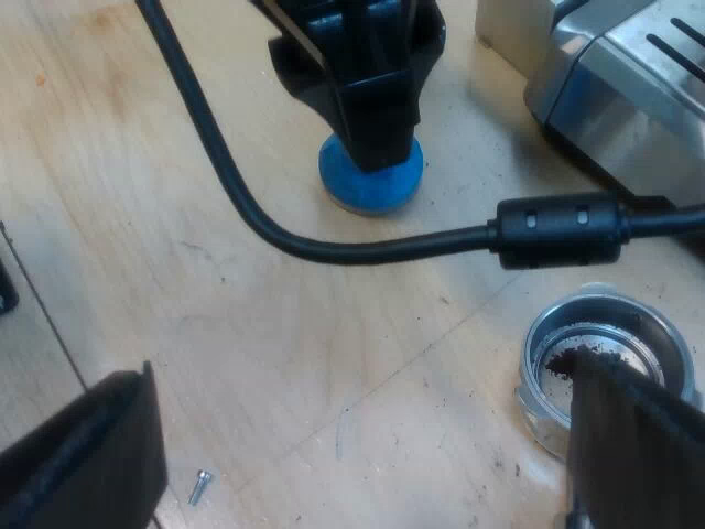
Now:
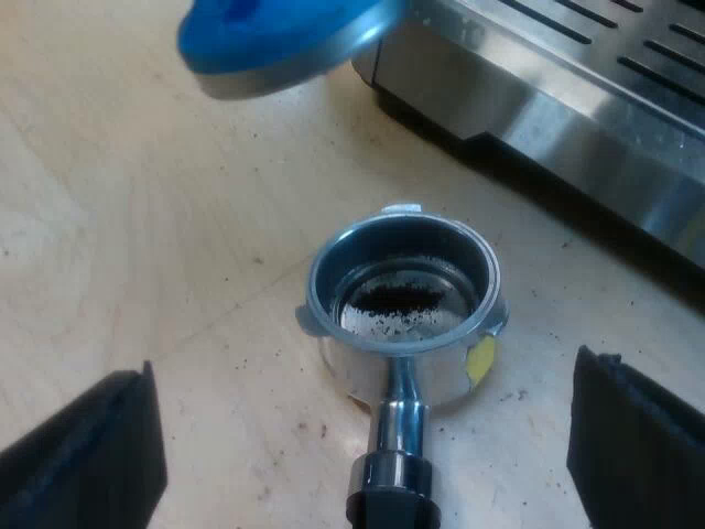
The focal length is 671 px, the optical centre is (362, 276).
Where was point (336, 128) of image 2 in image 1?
[503, 160]
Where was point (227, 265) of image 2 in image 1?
[417, 303]
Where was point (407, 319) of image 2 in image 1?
hidden
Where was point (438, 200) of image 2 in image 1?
hidden
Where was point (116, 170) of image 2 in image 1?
[304, 197]
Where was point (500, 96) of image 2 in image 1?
[684, 170]
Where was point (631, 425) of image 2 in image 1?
on the gripper
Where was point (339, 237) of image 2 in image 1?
[547, 312]
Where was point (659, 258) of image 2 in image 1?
out of view
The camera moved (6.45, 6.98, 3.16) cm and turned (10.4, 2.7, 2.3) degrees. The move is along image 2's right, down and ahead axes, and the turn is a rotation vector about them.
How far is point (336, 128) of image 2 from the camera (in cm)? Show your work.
Same point in image 1: (503, 160)
Lens distortion: small
Corrected for the turn = (503, 160) rotated by (-10.4, -2.7, -2.3) degrees = (466, 279)
Shift in y = 279 - 128 = 151 px
Pixels from centre = 279 - 276 = 3 px
Depth = (focal length * move down - pixels from centre * move ahead) / shift = (671 * 6.98 - 3 * 3.16) / 151 = (4683.58 - 9.48) / 151 = 4674.1 / 151 = 31.0 cm
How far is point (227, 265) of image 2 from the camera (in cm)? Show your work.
Same point in image 1: (417, 303)
Lens distortion: small
Corrected for the turn = (417, 303) rotated by (-10.4, -2.7, -2.3) degrees = (390, 425)
Shift in x = 390 - 227 = 163 px
Pixels from centre = 390 - 362 = 28 px
Depth = (focal length * move right - pixels from centre * move ahead) / shift = (671 * 6.45 - 28 * 3.16) / 163 = (4327.95 - 88.48) / 163 = 4239.47 / 163 = 26.0 cm
